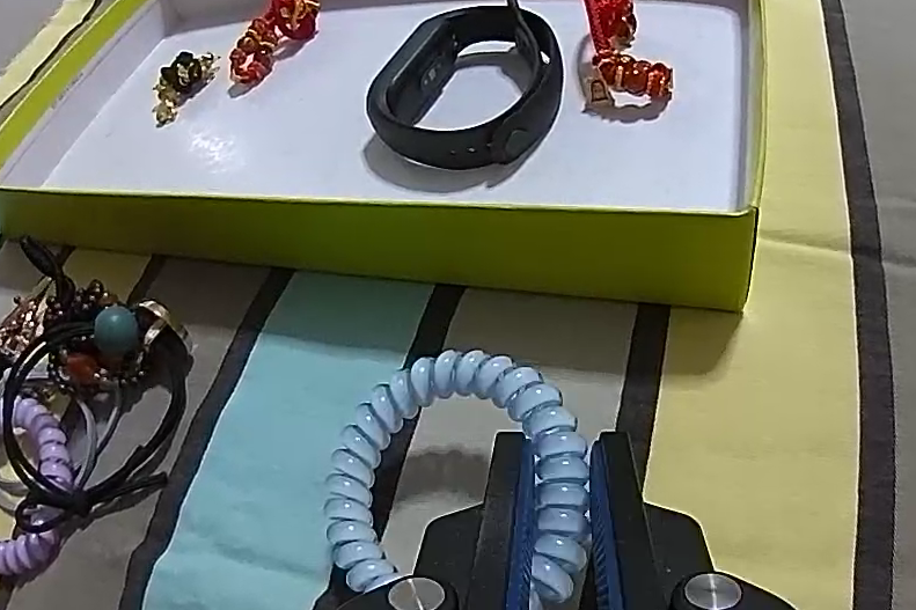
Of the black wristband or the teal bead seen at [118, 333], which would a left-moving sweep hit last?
The teal bead.

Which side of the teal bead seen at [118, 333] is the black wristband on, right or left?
Right.

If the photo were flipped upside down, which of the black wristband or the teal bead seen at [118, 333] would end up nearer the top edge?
The teal bead.

